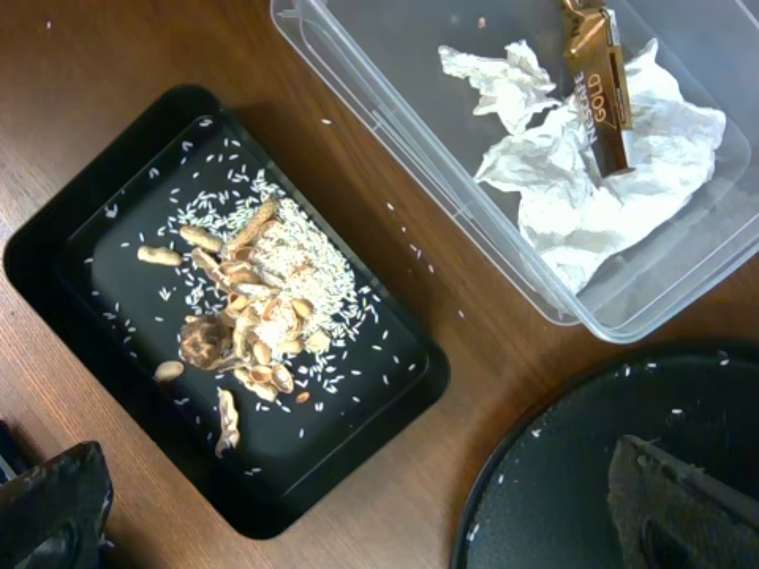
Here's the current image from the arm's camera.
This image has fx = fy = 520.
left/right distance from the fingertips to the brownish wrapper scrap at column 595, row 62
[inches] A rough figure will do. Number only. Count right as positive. +6
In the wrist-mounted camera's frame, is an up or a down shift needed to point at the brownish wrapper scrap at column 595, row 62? up
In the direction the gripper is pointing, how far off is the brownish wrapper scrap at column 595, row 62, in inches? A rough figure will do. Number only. 11
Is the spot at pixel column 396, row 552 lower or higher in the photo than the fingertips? lower
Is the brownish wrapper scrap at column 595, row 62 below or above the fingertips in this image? above
